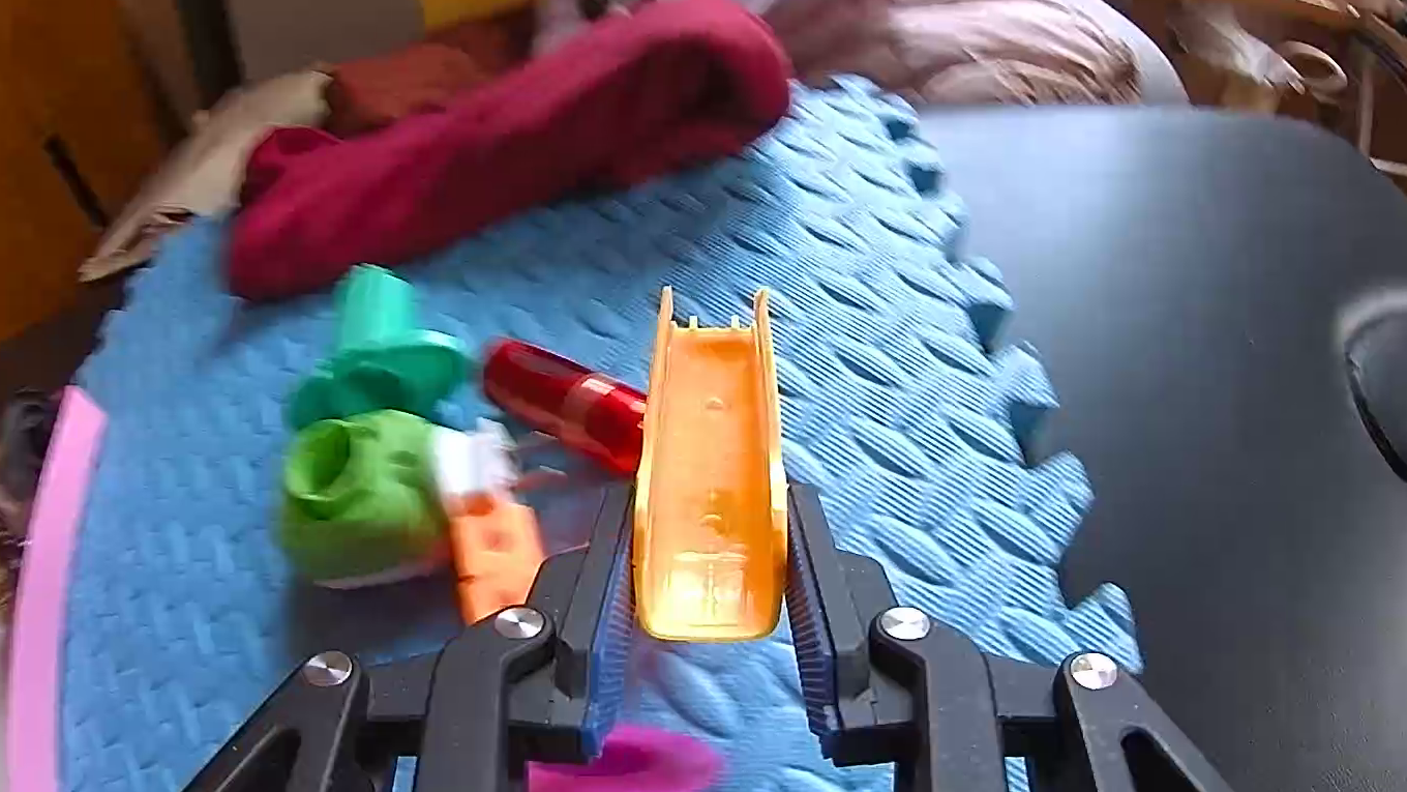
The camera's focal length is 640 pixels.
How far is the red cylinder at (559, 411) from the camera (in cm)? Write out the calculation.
True size ≈ 2.4 cm
Edges: (547, 436), (583, 366)
Size in the image = sqrt((583 - 547)^2 + (436 - 366)^2) = 79 px
Depth = focal length * true size / size in the image = 640 * 2.4 / 79 = 19.4 cm
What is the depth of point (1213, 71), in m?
0.638
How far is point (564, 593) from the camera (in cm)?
8.8
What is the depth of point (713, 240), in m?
0.265
